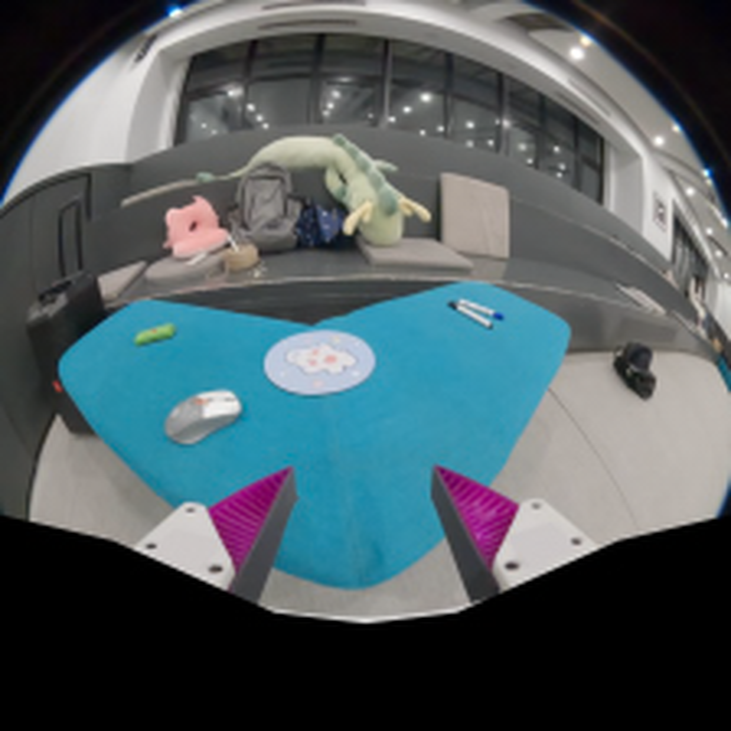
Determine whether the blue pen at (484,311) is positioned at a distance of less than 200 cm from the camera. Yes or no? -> Yes.
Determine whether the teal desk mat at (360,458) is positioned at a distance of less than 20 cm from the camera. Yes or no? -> No.
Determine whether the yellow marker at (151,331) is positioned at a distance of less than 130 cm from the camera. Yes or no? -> Yes.
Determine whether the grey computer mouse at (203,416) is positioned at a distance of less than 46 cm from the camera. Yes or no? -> Yes.
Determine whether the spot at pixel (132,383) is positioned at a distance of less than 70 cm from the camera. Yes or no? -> Yes.
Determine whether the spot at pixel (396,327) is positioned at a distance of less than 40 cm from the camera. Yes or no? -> No.
